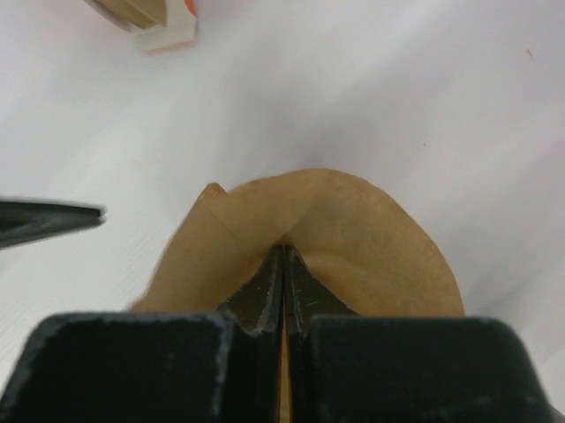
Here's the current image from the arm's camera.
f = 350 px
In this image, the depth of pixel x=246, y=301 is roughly 3.4 in.
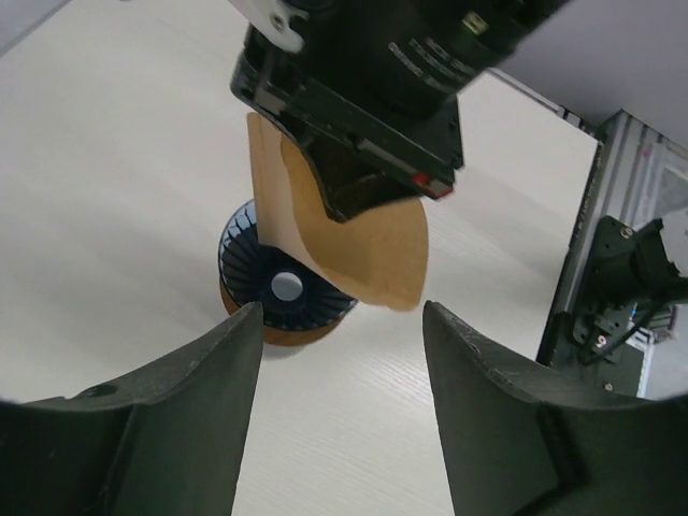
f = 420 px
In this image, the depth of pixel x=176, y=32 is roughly 20.6 in.
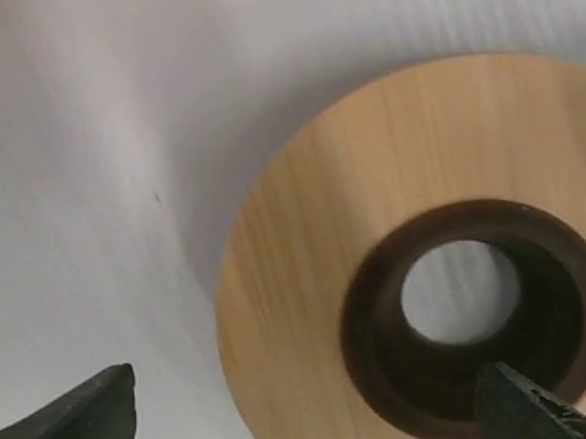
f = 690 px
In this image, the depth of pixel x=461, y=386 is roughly 6.7 in.
